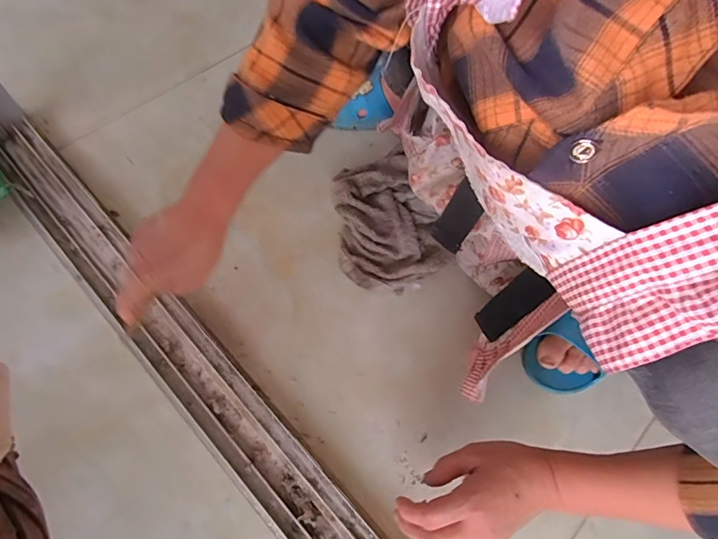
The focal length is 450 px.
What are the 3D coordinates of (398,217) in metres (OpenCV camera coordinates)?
(0.051, -0.068, 0.590)

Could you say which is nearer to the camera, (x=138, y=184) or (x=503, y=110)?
(x=503, y=110)

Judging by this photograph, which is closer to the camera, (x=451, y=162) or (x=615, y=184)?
(x=615, y=184)

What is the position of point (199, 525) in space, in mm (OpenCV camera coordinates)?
(-164, 260, 445)

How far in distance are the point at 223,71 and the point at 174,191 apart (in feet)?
0.77

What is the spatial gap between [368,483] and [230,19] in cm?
76.2

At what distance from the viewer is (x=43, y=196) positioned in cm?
57.8

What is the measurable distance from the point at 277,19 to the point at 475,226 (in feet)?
0.77

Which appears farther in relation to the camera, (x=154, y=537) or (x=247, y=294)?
(x=247, y=294)

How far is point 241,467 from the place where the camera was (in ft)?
1.57

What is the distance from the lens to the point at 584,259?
22.4 cm

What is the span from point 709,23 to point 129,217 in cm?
59.9

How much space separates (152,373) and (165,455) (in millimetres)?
92

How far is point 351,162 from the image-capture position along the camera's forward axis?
0.69m

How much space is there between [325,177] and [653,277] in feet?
1.74

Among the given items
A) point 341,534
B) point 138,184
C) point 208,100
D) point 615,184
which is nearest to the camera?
point 615,184

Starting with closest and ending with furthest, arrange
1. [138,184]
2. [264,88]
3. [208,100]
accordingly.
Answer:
1. [264,88]
2. [138,184]
3. [208,100]

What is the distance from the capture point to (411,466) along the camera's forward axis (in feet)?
1.65

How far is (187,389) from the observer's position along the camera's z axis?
1.666 ft

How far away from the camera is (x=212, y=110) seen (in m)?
0.68

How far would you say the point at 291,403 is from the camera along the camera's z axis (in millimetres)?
516

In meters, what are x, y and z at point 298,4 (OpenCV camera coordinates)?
(-0.046, -0.201, 0.336)

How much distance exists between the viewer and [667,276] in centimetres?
19.3
